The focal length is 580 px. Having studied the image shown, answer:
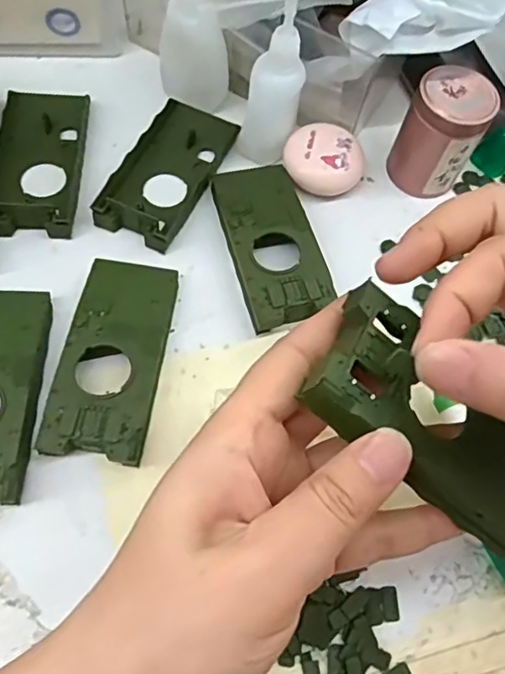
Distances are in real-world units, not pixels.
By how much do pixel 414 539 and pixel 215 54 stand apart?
0.29 meters

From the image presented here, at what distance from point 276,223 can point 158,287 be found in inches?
2.94

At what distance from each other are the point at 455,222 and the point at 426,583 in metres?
0.17

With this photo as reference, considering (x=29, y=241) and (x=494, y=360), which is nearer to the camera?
(x=494, y=360)

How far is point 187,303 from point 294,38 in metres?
0.15

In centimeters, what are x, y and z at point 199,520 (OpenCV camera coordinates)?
(-1.4, 5.0, 15.9)

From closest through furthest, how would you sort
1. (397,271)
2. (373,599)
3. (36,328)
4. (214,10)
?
(397,271) < (373,599) < (36,328) < (214,10)

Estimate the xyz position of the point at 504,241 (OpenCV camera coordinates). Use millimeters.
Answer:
(74, -28, 168)

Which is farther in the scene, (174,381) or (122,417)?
(174,381)

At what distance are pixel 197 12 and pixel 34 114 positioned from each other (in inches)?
4.55

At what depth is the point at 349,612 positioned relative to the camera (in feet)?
0.84

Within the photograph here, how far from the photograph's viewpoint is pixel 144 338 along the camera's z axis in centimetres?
28.5

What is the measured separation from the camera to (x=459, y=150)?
1.055 ft

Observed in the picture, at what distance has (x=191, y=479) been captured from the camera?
162 millimetres

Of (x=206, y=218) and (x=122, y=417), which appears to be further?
(x=206, y=218)

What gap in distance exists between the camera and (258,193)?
0.33 m

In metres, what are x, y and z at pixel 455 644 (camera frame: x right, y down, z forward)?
(0.089, 0.135, 0.256)

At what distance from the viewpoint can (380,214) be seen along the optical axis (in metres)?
0.37

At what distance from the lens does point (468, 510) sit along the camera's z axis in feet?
0.62

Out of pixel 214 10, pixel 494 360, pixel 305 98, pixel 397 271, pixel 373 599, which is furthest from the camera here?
pixel 305 98

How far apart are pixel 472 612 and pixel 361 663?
0.190 ft

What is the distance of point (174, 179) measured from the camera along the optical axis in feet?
1.14

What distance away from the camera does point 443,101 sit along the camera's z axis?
0.31m
